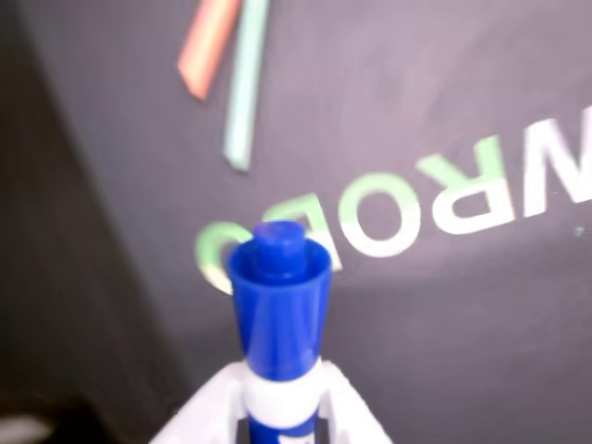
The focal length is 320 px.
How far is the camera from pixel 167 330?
20.4 centimetres

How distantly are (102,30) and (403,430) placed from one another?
0.884 feet

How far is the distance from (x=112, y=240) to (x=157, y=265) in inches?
1.26

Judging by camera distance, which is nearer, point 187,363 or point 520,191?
point 520,191

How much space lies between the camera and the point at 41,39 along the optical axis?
169 mm

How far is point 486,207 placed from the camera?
150 millimetres

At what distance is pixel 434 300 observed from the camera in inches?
6.48

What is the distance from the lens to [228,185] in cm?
17.2

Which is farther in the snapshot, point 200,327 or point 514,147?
point 200,327

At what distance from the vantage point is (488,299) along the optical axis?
0.16 m

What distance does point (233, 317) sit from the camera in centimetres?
19.2

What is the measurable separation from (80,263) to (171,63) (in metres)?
0.14

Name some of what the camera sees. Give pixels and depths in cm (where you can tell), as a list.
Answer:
- lettering (445, 211): 15.4 cm
- green stick (245, 93): 14.9 cm
- marker (278, 305)

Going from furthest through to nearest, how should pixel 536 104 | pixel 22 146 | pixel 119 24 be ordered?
pixel 22 146, pixel 119 24, pixel 536 104

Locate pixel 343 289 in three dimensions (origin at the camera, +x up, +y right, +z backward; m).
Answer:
(-0.034, 0.027, -0.174)

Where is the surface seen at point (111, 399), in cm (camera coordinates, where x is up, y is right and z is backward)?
(-12.2, -12.8, -22.6)

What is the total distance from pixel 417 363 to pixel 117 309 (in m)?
0.18

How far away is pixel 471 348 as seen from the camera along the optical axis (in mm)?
166
